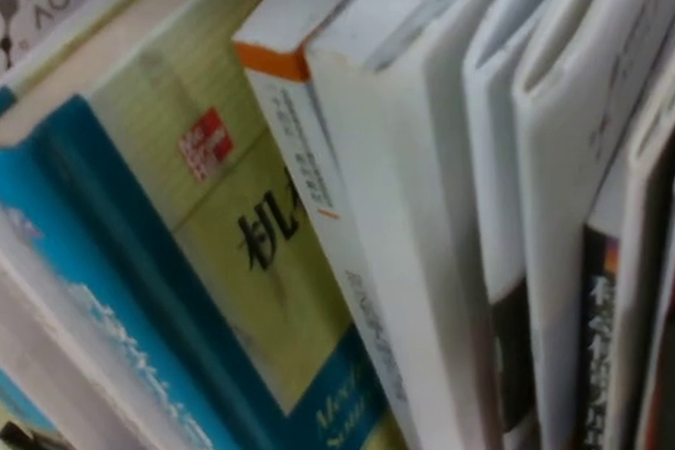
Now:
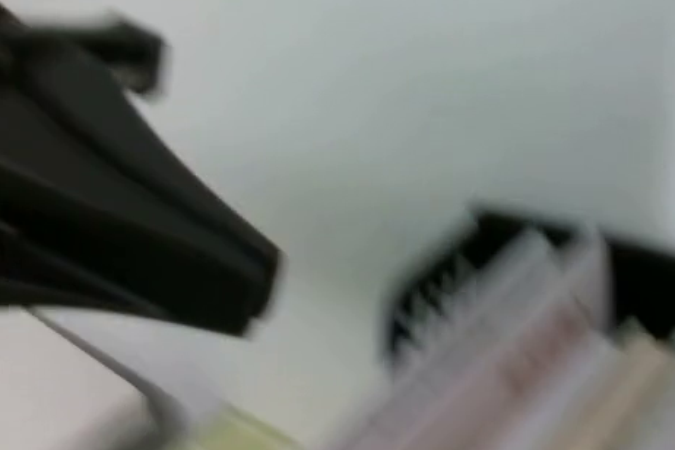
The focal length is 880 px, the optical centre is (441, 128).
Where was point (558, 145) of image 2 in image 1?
out of view
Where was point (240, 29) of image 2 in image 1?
out of view
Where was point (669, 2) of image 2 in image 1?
out of view
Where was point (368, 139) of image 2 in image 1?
out of view
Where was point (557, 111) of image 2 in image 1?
out of view
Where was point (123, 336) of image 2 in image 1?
out of view
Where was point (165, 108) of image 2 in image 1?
out of view
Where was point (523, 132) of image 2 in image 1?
out of view
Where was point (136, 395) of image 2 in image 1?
out of view
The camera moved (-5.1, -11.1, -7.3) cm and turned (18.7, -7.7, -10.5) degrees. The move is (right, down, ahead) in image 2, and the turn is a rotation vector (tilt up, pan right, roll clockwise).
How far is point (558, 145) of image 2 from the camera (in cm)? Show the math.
In image 1: out of view, so can't triangulate
Estimated depth ≈ 50.6 cm
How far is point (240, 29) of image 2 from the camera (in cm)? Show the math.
In image 1: out of view, so can't triangulate
Estimated depth ≈ 61.5 cm
